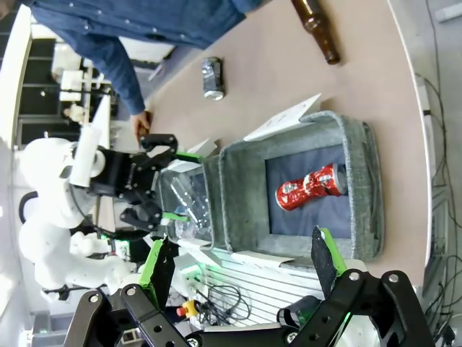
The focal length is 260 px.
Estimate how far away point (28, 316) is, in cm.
377.5
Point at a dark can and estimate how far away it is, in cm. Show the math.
Location: (212, 71)
Edge pixels: (203, 79), (223, 78)
Apparent size = sqrt((223 - 203)**2 + (79 - 78)**2) = 20 px
Actual size ~ 5.2 cm
Depth = focal length * actual size / apparent size = 260 * 5.2 / 20 = 67.6 cm
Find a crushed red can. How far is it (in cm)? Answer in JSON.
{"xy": [328, 181], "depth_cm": 39.0}
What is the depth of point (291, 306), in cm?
62.3
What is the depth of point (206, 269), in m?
1.029
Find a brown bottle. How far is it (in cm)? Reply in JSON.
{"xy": [315, 22], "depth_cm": 39.1}
